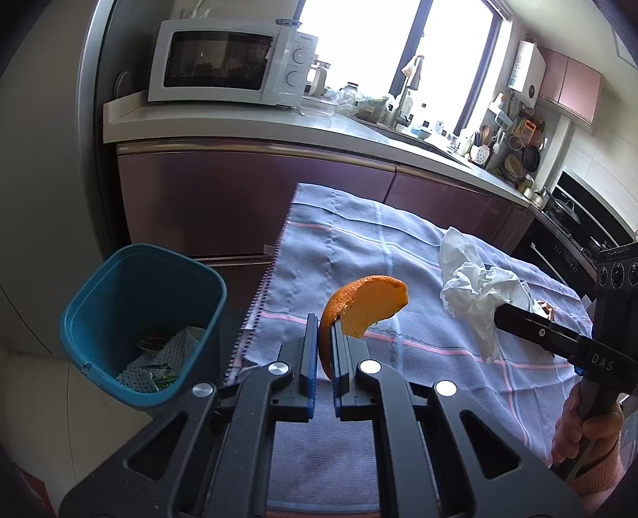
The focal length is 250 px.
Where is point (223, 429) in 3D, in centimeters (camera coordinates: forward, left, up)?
(6.1, 3.3, -5.7)

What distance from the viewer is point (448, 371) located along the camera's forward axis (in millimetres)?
204

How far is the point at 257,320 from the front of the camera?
0.198 m

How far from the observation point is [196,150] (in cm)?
42.4

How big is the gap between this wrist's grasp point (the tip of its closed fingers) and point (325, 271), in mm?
136

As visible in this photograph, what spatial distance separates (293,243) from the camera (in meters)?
0.280

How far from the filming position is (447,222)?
93.4 centimetres

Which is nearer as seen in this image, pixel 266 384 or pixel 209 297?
pixel 266 384

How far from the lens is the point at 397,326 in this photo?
0.231m

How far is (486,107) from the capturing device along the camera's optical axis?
1.247m

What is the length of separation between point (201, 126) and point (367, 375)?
0.508 meters

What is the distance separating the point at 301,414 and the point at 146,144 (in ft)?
1.774

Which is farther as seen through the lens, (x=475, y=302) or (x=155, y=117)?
(x=155, y=117)

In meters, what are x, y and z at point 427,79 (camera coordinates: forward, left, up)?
(1.146, -0.669, 1.130)

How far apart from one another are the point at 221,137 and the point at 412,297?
46.0 centimetres

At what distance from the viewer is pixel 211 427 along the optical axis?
2.23 inches

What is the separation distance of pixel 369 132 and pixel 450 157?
2.368 feet

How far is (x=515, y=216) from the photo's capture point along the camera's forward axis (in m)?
1.240

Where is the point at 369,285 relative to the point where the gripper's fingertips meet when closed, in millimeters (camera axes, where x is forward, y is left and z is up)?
(4, -26, 19)

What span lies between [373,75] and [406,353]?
1.371 m

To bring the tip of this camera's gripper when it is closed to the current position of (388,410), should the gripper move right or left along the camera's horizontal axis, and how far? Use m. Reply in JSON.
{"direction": "right", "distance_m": 0.019}

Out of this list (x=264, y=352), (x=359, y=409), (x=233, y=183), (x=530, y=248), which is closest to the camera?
(x=359, y=409)

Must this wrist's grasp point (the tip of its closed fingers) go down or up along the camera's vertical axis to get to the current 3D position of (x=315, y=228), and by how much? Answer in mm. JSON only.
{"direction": "up", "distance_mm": 71}

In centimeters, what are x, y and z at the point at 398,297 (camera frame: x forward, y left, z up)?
(14.4, -4.6, -2.5)

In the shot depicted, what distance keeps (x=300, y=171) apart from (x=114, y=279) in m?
0.453

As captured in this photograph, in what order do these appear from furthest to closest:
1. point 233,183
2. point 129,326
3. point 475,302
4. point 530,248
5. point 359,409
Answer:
point 530,248
point 233,183
point 129,326
point 475,302
point 359,409

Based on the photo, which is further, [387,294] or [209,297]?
[209,297]
